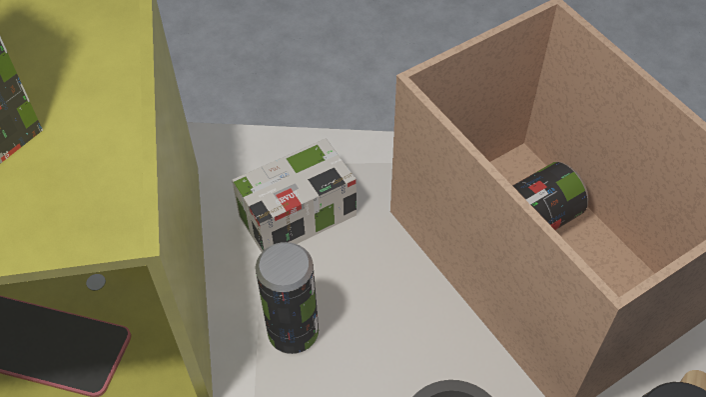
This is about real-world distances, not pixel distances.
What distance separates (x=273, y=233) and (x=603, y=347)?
369 mm

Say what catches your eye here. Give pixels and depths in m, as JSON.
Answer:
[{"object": "coin", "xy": [96, 282], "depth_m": 0.924}, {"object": "box", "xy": [296, 196], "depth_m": 0.918}]

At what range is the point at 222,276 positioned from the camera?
94.2cm

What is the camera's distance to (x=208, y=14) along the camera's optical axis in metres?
2.166

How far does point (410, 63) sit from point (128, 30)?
1.352 m

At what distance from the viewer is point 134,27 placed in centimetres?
76.7

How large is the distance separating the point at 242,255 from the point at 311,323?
0.482ft

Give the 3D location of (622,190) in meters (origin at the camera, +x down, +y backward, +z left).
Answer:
(-0.009, -0.917, -0.288)

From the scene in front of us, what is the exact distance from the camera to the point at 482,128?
0.962 meters

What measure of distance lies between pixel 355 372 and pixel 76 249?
345mm

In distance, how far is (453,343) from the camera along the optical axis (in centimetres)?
89.1

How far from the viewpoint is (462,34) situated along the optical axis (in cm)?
212.1

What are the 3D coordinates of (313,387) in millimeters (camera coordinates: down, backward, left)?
(189, -864, 40)

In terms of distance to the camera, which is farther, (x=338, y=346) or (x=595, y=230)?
(x=595, y=230)

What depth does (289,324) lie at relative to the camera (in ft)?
2.723

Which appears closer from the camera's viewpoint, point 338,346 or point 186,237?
point 186,237

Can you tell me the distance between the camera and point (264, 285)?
0.784 meters
